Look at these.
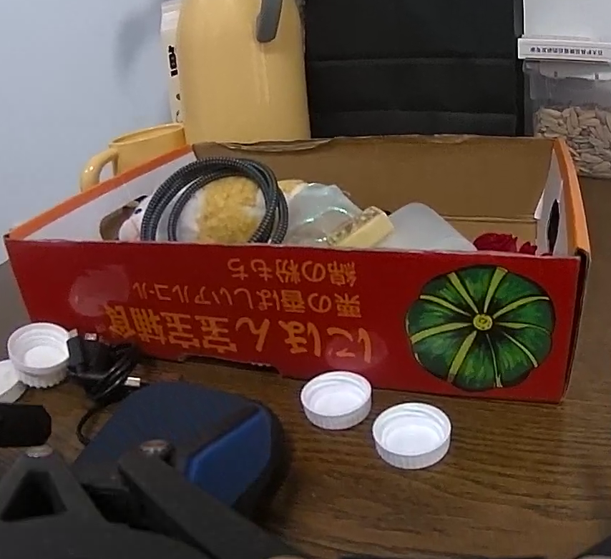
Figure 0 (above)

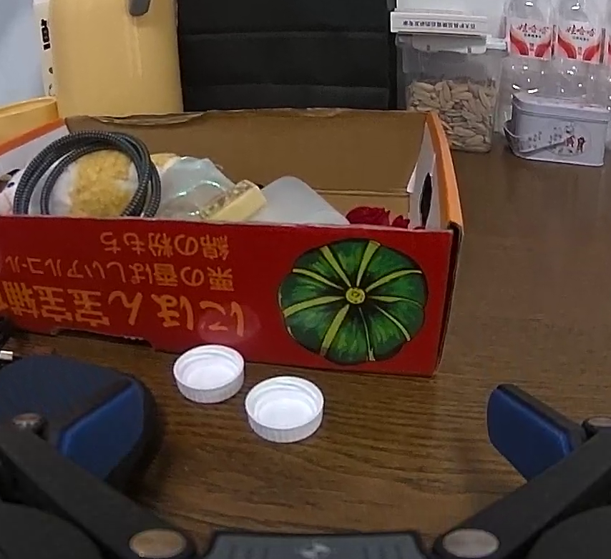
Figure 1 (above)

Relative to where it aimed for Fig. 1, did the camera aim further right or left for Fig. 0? left
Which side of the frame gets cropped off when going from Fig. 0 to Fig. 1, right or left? left
